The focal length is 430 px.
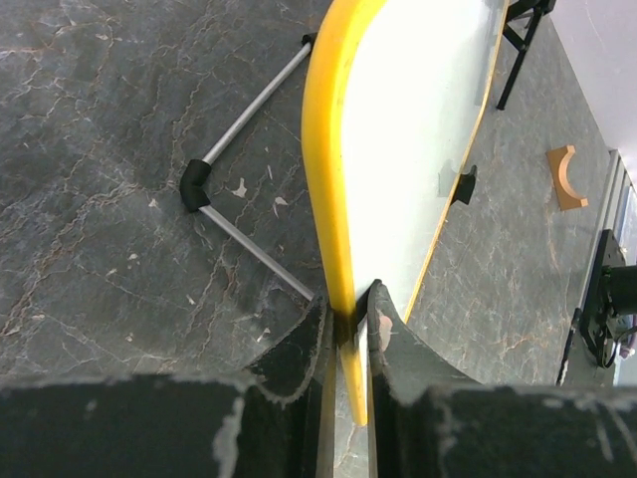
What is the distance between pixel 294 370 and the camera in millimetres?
79

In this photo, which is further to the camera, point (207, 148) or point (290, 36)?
point (290, 36)

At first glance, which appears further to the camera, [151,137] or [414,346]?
[151,137]

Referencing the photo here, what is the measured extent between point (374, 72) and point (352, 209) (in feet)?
0.092

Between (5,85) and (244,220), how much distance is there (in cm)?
11.0

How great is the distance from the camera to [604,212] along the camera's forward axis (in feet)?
1.978

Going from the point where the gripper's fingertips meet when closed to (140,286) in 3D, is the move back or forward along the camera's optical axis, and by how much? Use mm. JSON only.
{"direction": "forward", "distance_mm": 45}

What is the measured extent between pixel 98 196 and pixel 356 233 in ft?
0.448

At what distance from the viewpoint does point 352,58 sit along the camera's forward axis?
0.069 metres

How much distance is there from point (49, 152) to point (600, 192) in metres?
0.678

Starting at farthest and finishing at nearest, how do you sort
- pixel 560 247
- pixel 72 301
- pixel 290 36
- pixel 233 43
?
pixel 560 247 → pixel 290 36 → pixel 233 43 → pixel 72 301

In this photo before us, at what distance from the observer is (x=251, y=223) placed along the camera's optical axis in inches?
9.17

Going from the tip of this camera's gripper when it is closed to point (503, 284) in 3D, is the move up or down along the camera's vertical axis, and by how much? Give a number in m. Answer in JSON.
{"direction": "down", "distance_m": 0.023}

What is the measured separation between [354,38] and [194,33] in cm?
19.3

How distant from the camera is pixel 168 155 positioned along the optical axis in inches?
8.34

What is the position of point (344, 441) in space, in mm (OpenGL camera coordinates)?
(6, -44, -92)

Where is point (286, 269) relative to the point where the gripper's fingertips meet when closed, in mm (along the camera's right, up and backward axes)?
(-29, 2, -92)

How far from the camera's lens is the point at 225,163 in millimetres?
230

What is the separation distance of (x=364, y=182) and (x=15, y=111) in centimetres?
15.6

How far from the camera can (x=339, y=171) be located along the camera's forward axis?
0.252ft

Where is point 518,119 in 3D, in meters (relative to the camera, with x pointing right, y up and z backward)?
(0.225, 0.134, -0.465)

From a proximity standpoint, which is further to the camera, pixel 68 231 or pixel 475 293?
pixel 475 293

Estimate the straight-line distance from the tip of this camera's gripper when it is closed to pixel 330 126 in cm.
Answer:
8.7

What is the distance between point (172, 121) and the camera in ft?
0.709

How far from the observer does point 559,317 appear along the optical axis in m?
0.446

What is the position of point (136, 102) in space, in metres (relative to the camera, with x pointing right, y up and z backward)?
(-0.084, 0.064, -0.207)

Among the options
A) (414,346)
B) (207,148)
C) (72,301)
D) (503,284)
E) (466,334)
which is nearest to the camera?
(414,346)
